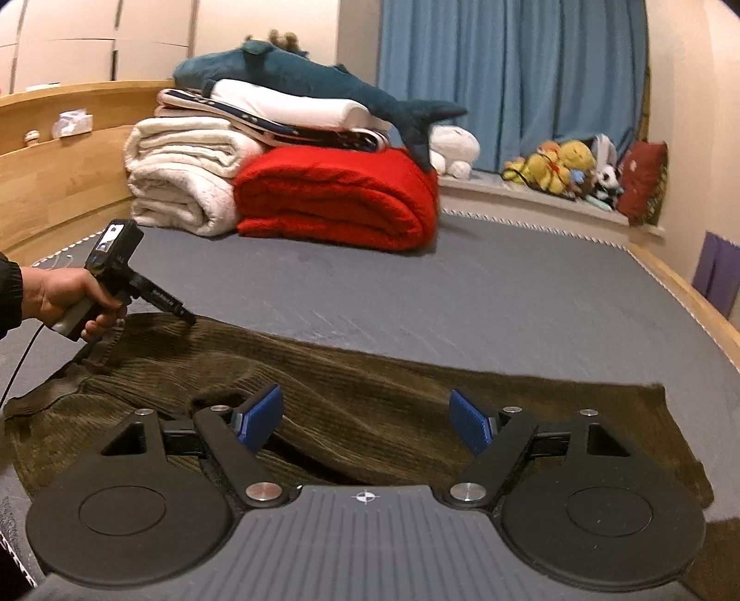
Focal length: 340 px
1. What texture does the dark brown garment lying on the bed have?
It has a ribbed texture with fine lines, like corduroy.
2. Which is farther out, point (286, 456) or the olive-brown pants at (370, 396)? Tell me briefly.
I'd go with the olive-brown pants at (370, 396).
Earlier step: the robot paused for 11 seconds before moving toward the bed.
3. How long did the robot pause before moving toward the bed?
It paused for 11 seconds.
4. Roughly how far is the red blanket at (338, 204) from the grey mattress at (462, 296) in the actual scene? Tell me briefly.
The distance is about 391 mm.
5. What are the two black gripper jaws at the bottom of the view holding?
The jaws are open and do not appear to be holding anything.
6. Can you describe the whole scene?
A brown garment is spread on a large grey bed, with a gripper in front of it and a person's hand holding a black handheld device at the left. Folded blankets are stacked at the back with a blue shark-like plush on top. More stuffed toys sit on a ledge by a blue curtain.
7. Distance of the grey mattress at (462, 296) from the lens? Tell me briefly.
Approximately 691 mm.
